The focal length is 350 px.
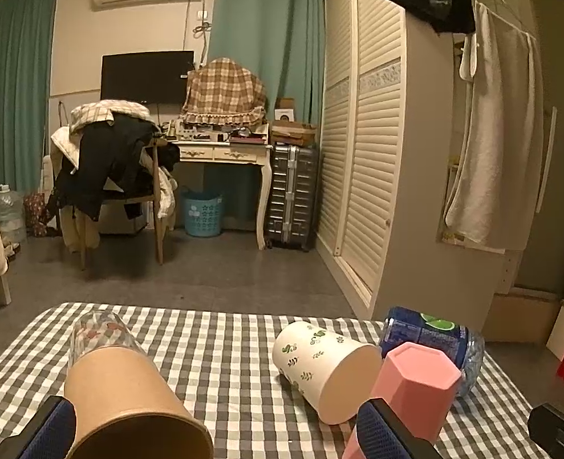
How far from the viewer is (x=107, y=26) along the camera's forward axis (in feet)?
7.62

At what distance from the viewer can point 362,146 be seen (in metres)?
1.82

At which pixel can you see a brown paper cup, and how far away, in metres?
(137, 439), 0.191 metres

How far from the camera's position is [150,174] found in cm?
176.5

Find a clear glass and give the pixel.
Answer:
[100,333]

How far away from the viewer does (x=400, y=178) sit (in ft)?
4.00

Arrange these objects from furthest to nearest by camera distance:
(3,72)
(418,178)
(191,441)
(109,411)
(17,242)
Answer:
1. (3,72)
2. (17,242)
3. (418,178)
4. (191,441)
5. (109,411)

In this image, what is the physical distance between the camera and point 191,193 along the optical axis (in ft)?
8.64

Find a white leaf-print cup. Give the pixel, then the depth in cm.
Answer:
(328, 370), 24.0 cm

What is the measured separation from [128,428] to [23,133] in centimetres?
336.5

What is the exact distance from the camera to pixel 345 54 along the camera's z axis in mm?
2016

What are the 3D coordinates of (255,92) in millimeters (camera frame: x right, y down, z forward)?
(-160, -1033, 2491)

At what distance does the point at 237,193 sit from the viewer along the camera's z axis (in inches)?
104.81

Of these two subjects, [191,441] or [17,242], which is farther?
[17,242]

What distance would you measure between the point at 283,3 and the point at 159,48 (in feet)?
3.38

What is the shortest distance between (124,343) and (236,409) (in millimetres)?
107

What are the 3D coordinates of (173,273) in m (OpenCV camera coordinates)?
(-0.591, 0.234, 1.836)

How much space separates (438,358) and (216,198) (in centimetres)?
241.3

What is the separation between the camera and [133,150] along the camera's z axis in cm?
142.4

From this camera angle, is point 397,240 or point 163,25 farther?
point 163,25
